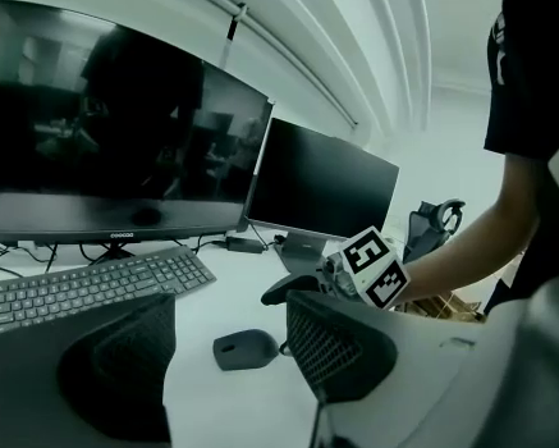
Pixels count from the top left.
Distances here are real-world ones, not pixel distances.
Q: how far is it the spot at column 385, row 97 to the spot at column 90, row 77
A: 2.400 m
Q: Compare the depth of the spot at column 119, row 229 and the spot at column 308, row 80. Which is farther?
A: the spot at column 308, row 80
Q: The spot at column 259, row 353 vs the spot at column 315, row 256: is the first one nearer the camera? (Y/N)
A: Y
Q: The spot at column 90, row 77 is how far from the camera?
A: 0.140 m
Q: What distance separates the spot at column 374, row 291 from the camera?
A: 0.226 m
